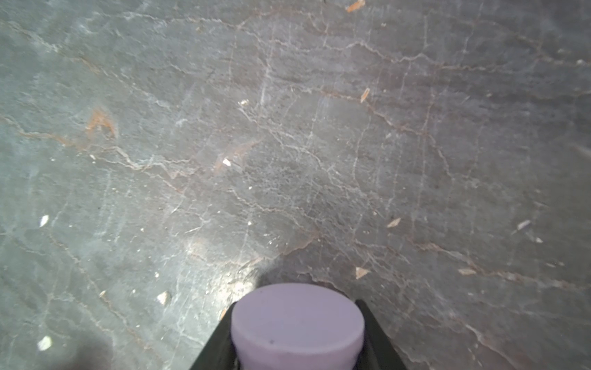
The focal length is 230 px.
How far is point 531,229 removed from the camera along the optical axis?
8.9 centimetres

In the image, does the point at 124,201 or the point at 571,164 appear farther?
the point at 124,201

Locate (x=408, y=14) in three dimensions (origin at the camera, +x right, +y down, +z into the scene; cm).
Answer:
(5.0, -7.0, 10.2)

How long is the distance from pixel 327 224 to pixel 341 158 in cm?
2.8

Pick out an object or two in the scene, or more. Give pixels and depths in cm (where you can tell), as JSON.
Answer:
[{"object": "purple hourglass", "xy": [297, 331]}, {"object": "tabletop", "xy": [297, 128], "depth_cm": 10.7}]

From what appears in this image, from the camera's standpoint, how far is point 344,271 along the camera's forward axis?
0.10 meters

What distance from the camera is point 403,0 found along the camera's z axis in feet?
0.34

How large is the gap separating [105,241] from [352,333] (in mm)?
125

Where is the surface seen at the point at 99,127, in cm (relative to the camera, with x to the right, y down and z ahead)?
(-10.3, -2.8, 12.5)

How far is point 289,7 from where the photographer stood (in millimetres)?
111

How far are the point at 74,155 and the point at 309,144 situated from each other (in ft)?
0.41

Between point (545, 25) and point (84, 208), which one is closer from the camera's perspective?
point (545, 25)

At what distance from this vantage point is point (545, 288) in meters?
0.09

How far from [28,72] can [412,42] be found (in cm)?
20.4

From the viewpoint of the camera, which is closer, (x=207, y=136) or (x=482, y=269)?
(x=482, y=269)

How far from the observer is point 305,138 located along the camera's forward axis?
0.348 feet

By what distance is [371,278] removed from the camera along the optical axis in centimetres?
9.7

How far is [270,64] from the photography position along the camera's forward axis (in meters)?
0.11
